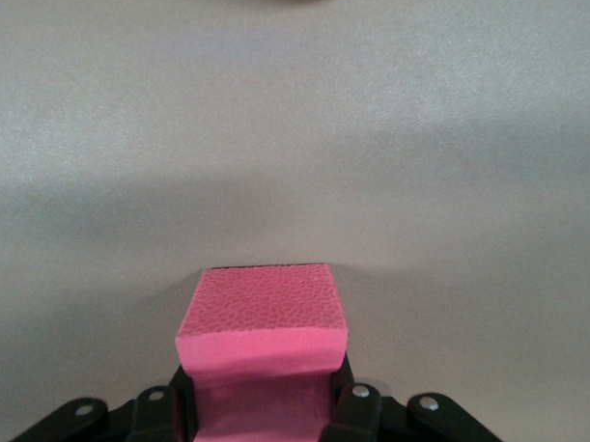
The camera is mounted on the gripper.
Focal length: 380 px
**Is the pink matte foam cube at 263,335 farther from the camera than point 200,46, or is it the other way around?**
point 200,46

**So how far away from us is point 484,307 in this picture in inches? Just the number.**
7.6

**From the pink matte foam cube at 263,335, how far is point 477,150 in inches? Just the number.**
5.2

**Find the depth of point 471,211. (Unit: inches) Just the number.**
7.2

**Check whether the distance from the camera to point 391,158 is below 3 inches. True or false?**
False.

